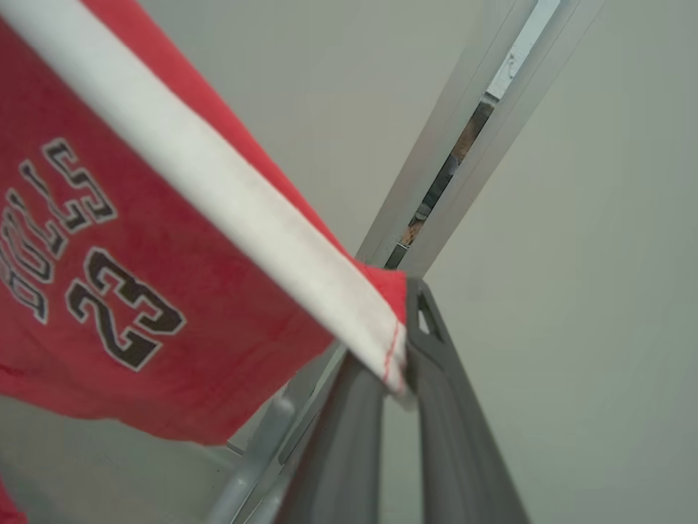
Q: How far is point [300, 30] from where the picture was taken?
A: 36.0 cm.
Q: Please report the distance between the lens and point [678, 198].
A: 30.7 cm.
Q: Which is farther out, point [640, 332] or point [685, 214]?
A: Point [640, 332].
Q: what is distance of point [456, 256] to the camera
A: 39.9 cm.
